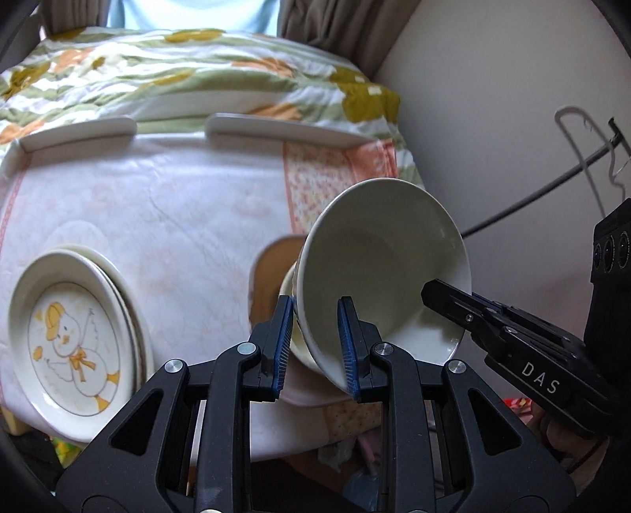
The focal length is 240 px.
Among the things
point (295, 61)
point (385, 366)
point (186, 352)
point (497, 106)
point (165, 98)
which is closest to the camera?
point (385, 366)

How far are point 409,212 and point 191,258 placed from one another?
0.216 meters

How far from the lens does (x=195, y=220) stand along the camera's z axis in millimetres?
255

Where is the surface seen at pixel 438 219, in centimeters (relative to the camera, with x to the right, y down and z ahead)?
(7.8, -1.6, 14.1)

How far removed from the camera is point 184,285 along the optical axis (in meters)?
0.223

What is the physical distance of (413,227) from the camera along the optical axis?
0.481 feet

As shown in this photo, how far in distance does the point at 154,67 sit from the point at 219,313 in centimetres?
91.2

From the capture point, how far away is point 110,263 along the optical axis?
16.7cm

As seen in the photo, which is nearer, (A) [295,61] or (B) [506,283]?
(B) [506,283]

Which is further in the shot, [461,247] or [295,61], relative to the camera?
[295,61]

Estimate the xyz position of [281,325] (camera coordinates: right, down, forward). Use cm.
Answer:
(-1.3, 3.2, 9.1)

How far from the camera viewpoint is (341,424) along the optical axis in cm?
22.0

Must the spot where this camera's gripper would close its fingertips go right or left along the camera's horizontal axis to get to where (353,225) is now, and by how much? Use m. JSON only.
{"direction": "right", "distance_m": 0.023}

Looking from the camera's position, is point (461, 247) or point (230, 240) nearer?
point (461, 247)

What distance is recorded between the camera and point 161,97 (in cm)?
45.6

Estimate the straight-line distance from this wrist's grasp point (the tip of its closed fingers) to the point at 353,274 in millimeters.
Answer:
34

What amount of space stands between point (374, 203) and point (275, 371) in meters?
0.106

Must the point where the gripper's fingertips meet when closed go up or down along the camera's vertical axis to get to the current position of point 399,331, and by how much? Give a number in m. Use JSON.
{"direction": "down", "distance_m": 0.022}

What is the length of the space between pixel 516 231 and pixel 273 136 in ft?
2.307

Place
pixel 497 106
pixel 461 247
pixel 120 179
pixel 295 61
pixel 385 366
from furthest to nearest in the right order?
pixel 295 61
pixel 497 106
pixel 120 179
pixel 461 247
pixel 385 366

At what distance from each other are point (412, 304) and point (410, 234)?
0.151ft

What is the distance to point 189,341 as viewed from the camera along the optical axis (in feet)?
0.662

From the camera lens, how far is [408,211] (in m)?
0.143

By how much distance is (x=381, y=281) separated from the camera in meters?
0.152

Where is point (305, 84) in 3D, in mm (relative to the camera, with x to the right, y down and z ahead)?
(-35, -534, 685)

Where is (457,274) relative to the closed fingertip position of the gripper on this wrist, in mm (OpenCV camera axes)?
(93, -16, 10)

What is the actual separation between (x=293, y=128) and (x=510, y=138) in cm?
68.0
